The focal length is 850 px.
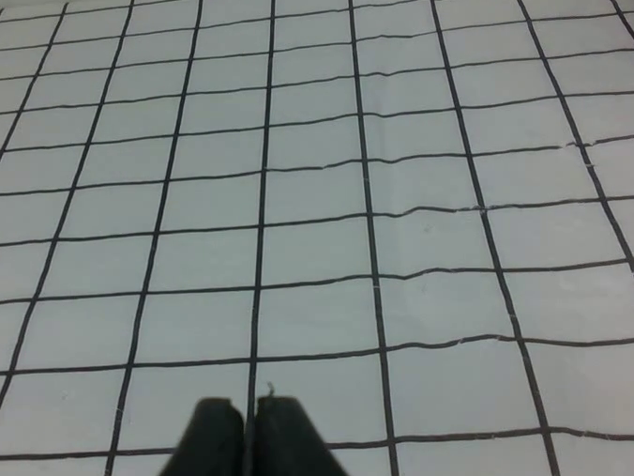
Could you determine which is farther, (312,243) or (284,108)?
(284,108)

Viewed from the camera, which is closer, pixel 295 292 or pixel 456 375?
pixel 456 375

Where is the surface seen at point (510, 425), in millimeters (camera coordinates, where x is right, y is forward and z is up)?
(63, 285, -62)

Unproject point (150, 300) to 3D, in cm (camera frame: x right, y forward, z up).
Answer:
(-6.9, 34.4, -2.6)

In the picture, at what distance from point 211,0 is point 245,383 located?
0.323 metres

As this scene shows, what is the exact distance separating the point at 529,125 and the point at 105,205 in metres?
0.204

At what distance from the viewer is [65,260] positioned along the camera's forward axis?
14.48 inches

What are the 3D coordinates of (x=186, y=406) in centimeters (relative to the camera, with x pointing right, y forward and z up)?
(-4.7, 30.1, -6.1)

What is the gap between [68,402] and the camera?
30.6 cm

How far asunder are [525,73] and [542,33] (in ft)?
0.143

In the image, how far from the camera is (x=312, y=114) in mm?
440

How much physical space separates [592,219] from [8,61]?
1.166ft

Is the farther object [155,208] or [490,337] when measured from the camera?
[155,208]

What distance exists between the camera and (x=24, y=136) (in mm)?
447

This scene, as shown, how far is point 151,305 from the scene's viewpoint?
1.123 ft

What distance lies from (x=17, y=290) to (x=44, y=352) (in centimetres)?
4.2

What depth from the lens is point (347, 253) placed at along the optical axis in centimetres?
35.6

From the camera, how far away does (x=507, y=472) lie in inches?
10.72

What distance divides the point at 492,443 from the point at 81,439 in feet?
0.460

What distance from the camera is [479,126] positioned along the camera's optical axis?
16.45 inches

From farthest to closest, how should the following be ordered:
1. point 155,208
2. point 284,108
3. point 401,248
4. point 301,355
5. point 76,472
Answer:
1. point 284,108
2. point 155,208
3. point 401,248
4. point 301,355
5. point 76,472

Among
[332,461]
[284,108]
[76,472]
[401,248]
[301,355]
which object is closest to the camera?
[332,461]

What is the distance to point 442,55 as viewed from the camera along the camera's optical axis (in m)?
0.472
